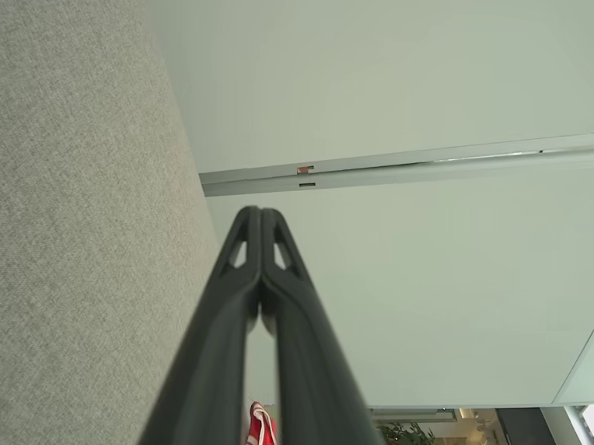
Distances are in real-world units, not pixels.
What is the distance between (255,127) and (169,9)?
0.811 ft

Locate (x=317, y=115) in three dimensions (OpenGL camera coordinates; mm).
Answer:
(36, 193, -693)

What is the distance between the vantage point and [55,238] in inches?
7.00

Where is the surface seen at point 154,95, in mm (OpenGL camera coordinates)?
(-124, 110, -316)

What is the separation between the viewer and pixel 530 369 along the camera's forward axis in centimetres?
114.4

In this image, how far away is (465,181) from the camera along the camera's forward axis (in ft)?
2.578

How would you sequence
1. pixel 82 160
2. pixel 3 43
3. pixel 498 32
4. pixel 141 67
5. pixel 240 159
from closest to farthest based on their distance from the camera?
1. pixel 3 43
2. pixel 82 160
3. pixel 141 67
4. pixel 498 32
5. pixel 240 159

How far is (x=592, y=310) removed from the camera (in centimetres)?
100.9

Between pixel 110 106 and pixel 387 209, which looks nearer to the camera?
pixel 110 106

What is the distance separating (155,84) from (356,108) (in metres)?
0.435

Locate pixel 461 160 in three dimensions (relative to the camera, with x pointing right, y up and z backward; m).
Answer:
(0.306, 0.117, -0.757)

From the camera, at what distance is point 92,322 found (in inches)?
8.03

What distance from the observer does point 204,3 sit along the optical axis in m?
0.568

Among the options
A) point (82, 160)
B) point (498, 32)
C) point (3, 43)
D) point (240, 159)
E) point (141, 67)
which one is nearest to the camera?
point (3, 43)

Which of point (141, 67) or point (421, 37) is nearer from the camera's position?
point (141, 67)

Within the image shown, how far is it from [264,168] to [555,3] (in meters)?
0.538

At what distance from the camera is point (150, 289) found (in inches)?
10.78

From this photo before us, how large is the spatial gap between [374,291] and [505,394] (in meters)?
0.599

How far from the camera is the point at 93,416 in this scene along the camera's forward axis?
7.96 inches

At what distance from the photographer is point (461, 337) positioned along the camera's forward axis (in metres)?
1.066

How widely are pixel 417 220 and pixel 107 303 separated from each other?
28.45 inches

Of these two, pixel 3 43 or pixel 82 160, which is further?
pixel 82 160

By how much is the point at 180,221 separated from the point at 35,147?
18.7cm
